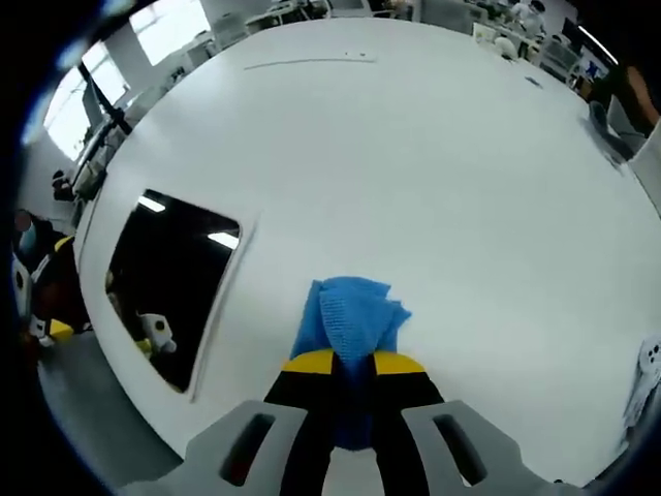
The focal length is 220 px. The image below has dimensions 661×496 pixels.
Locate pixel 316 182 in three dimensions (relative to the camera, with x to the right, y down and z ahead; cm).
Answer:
(-2.2, -5.6, 16.6)

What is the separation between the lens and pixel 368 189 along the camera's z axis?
6.27 inches

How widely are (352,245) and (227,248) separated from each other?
0.09 metres

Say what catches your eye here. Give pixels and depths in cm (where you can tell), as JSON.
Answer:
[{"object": "bare table", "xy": [444, 165], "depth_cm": 16.2}, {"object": "cleaning cloth", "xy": [351, 315], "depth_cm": 10.4}, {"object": "mirror", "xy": [170, 274]}]

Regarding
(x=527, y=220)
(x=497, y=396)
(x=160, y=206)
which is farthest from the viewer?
(x=160, y=206)

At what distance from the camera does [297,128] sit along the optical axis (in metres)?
0.19

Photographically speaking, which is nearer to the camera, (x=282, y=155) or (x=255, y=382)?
(x=255, y=382)

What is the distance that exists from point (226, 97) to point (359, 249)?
1.144ft

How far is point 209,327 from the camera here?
0.13 meters

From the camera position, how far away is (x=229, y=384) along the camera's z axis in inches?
4.72

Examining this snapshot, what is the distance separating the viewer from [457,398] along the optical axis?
0.343ft

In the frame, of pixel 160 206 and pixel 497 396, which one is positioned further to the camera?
pixel 160 206

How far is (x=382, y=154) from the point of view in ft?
0.56

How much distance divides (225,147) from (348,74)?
0.641ft

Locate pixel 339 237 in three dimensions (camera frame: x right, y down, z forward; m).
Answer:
(-0.003, -0.011, 0.149)

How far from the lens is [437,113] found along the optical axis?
0.19 metres

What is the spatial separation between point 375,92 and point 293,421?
0.29 m

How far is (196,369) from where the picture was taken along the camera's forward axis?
121mm
